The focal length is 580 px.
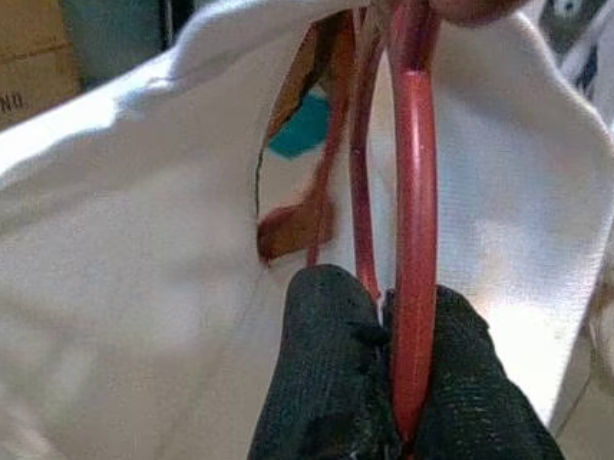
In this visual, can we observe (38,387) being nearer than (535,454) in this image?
No

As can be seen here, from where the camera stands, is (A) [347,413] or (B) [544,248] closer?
(A) [347,413]

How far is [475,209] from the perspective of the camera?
0.122m

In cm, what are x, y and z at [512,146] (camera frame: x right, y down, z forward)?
(4.0, -1.6, 11.2)

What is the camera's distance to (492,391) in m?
0.062

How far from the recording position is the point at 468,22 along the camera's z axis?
6.0cm

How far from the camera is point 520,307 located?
0.121 m

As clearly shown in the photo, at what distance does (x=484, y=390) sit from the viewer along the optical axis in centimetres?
6.2

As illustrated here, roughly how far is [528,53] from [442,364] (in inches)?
2.22

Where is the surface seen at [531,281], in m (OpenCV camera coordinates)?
(0.048, 0.011, 0.120)

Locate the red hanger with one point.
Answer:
[413,174]

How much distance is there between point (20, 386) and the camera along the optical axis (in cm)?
15.2

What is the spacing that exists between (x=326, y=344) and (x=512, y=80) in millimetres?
61

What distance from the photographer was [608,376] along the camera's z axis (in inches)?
20.38

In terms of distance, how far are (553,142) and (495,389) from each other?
0.204 ft

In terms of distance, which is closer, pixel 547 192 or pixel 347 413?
pixel 347 413

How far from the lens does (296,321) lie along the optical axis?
0.247ft
